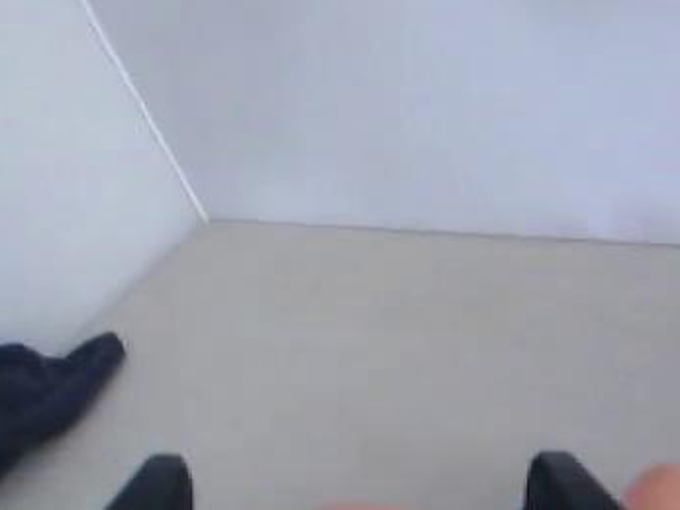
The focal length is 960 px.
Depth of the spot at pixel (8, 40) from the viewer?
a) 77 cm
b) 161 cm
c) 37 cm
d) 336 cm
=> a
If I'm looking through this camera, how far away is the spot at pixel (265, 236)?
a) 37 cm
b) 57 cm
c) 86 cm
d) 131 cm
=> c
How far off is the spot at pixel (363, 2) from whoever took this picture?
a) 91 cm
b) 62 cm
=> b
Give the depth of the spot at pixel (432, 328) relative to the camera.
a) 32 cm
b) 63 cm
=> b
